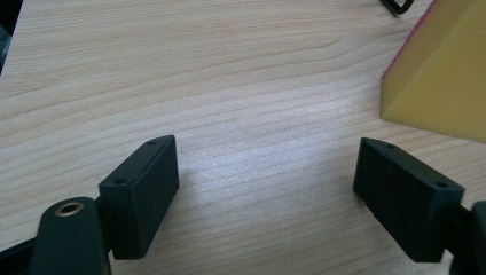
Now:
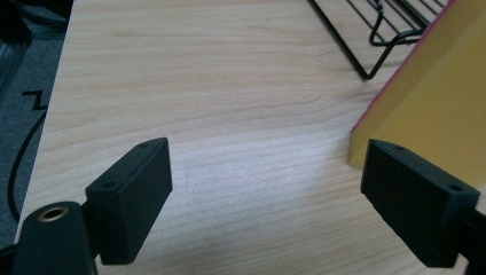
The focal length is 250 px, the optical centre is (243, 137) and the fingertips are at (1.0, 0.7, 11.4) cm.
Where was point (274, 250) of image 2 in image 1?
[286, 231]
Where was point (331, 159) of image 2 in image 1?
[358, 113]
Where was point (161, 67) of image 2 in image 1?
[139, 17]
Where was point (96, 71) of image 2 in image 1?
[62, 26]
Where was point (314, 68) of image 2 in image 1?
[330, 6]
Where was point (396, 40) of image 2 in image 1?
out of view
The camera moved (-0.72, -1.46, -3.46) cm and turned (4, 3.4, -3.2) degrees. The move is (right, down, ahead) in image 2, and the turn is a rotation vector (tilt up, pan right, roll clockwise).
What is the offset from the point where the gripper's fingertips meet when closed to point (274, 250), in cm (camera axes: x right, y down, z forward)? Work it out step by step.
Same point in image 1: (286, 231)
Lens distortion: small
Corrected for the turn = (286, 231) rotated by (-4, -3.4, 3.2) degrees = (266, 253)
Shift in x = 266 − 274 = -8 px, too small to triangulate
Depth ≈ 12.8 cm
Right of the camera = (x − centre x) × depth / focal length = (274 − 243) × 12.8 / 250 = 1.6 cm
Down from the camera = (y − centre y) × depth / focal length = (250 − 137) × 12.8 / 250 = 5.8 cm
Offset = (right, down, depth) − fingertips = (1.6, 5.8, 12.8) − (1.0, 0.7, 11.4) = (0.6, 5.1, 1.4) cm
Between the fingers? no
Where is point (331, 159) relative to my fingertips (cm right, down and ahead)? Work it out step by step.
Same point in image 1: (358, 113)
Lens distortion: small
Corrected for the turn = (358, 113) rotated by (-4, -3.4, 3.2) degrees = (341, 137)
Shift in y = 137 − 159 = -22 px
Pixels from centre = 137 − 137 = 0 px
Depth = (focal length × move down − pixels from centre × move ahead) / shift = (250 × (-1.46) − 0 × (-3.46)) / (-22) = (-365 − 0) / (-22) = -365 / (-22) = 16.6 cm
Right of the camera = (x − centre x) × depth / focal length = (331 − 243) × 16.6 / 250 = 5.8 cm
Down from the camera = (y − centre y) × depth / focal length = (159 − 137) × 16.6 / 250 = 1.5 cm
Offset = (right, down, depth) − fingertips = (5.8, 1.5, 16.6) − (1.0, 0.7, 11.4) = (4.8, 0.8, 5.2) cm
Between the fingers? no
